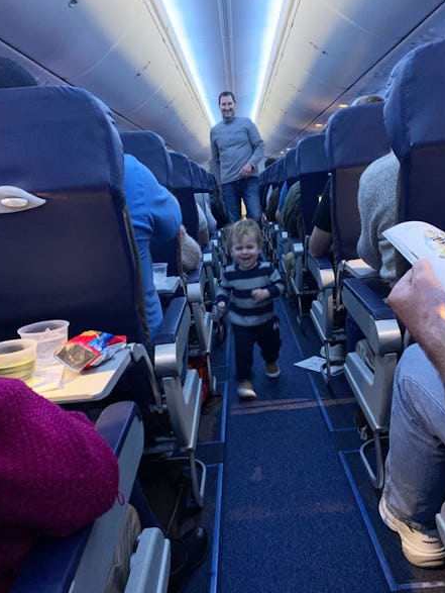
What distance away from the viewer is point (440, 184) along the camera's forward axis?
1.29 meters

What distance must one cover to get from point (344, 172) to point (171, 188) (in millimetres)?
1049

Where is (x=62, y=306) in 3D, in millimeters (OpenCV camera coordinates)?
(-543, 37, 1339)

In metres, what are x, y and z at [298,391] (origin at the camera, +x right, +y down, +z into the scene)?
(0.52, 0.65, 2.60)

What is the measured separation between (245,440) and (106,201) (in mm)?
1540

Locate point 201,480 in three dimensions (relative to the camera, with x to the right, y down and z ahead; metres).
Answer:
(-0.10, 0.91, 1.88)

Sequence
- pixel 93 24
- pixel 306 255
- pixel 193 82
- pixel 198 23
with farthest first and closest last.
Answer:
pixel 193 82
pixel 198 23
pixel 93 24
pixel 306 255

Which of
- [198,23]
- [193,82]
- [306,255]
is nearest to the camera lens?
[306,255]

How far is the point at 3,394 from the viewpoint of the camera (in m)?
0.55

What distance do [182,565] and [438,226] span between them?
154cm

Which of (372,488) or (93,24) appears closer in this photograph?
(372,488)

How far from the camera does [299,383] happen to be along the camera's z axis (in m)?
2.70

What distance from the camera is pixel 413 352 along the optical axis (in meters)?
1.15

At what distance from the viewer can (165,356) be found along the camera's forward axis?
56.6 inches

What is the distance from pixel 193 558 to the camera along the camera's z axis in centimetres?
145

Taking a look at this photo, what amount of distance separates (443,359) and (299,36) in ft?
22.7

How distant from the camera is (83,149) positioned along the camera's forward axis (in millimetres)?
1188

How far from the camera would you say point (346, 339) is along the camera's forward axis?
2383mm

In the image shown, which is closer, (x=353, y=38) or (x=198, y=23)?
(x=353, y=38)

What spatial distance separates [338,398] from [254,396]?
55cm

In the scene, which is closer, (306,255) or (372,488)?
(372,488)

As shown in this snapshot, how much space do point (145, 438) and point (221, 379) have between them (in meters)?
1.35

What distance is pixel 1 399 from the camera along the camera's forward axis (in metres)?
0.54
